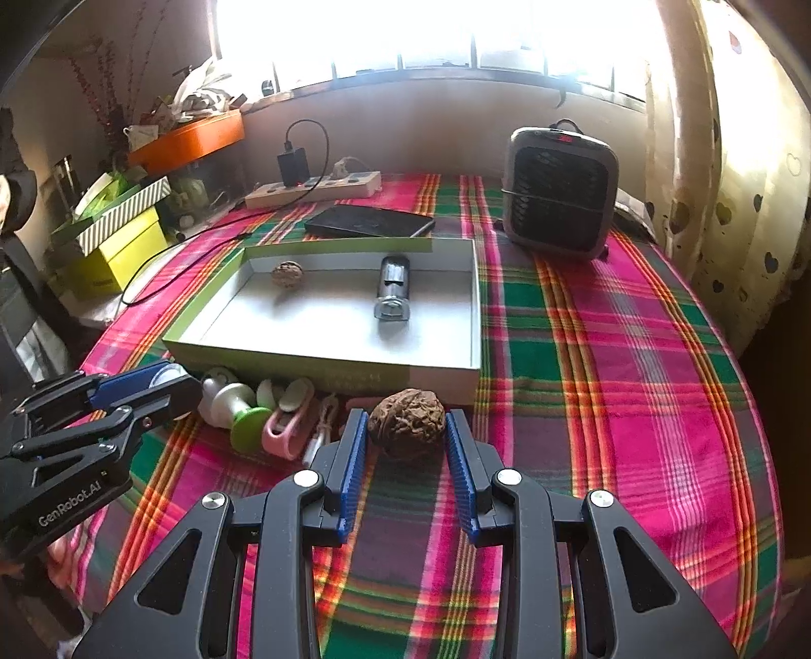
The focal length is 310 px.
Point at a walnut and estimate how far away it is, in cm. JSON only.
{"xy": [406, 424], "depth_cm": 10.6}
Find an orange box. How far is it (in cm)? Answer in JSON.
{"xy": [195, 140], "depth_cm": 39.8}
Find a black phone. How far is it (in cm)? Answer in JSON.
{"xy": [344, 220], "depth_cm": 37.0}
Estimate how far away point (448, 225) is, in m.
0.357
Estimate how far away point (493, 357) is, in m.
0.211
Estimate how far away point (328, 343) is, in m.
0.231
